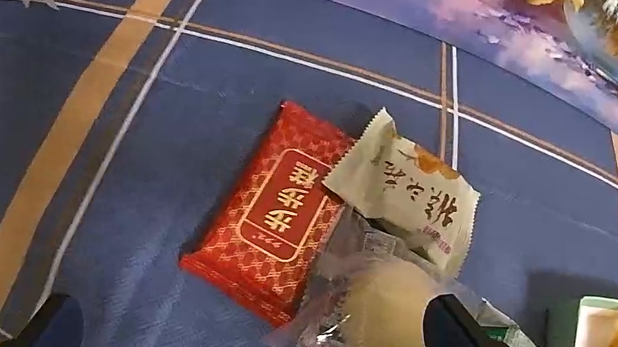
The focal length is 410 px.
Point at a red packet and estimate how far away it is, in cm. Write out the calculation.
Pixel: (261, 245)
Edges: (238, 184), (325, 238)
Span in the image = sqrt((325 - 238)**2 + (238 - 184)**2) = 102 px
True span ~ 5.2 cm
Distance from the camera = focal length * true span / span in the image = 410 * 5.2 / 102 = 20.9 cm
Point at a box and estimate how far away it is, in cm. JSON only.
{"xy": [583, 325], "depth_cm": 16.8}
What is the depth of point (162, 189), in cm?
21.4
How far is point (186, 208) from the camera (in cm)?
21.1
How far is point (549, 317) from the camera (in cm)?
19.3
